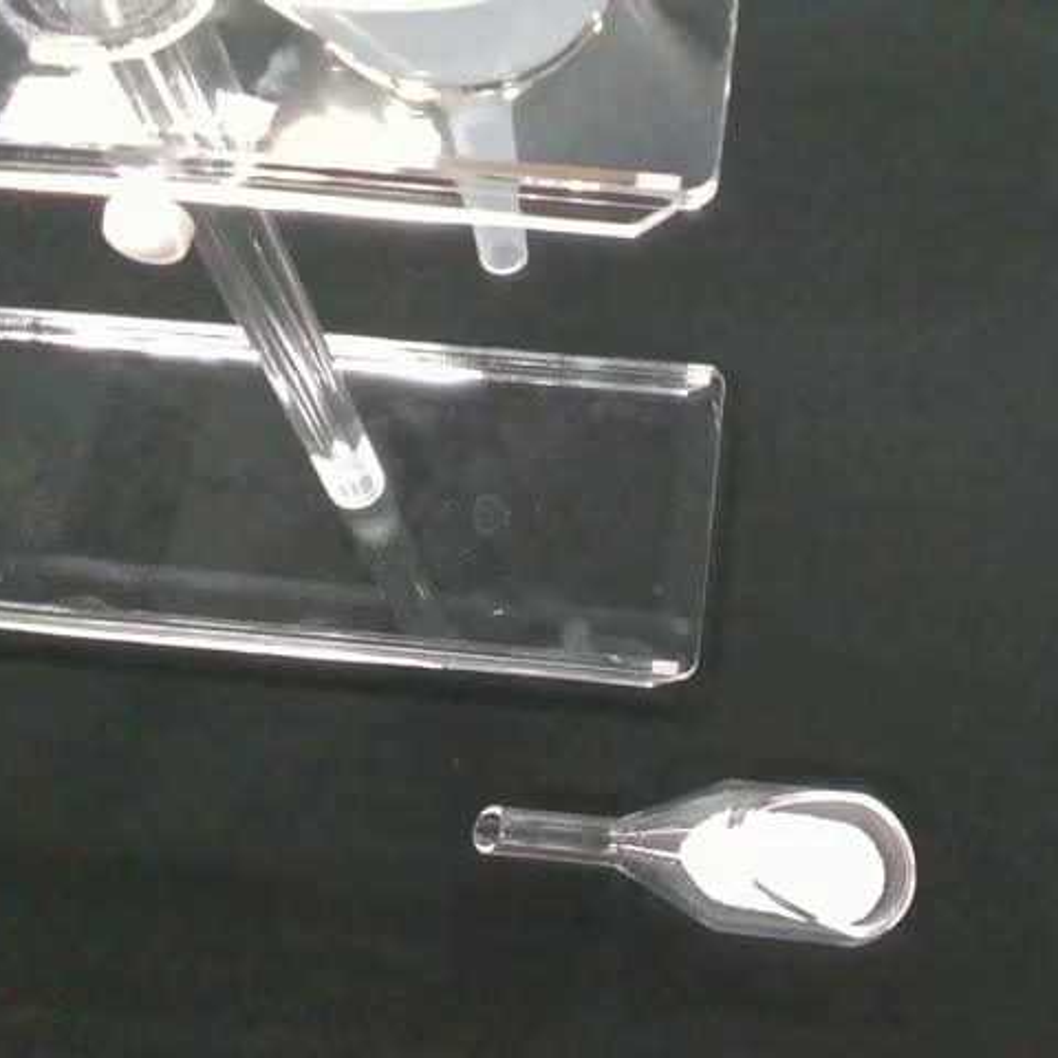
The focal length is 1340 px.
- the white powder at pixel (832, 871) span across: 0.024 metres
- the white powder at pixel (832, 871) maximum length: 0.049 metres
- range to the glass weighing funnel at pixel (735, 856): 0.326 metres
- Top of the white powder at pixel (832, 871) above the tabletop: 0.016 metres
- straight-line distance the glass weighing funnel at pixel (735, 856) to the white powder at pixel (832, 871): 0.024 metres
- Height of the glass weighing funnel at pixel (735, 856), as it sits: 0.020 metres
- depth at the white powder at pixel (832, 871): 0.325 metres
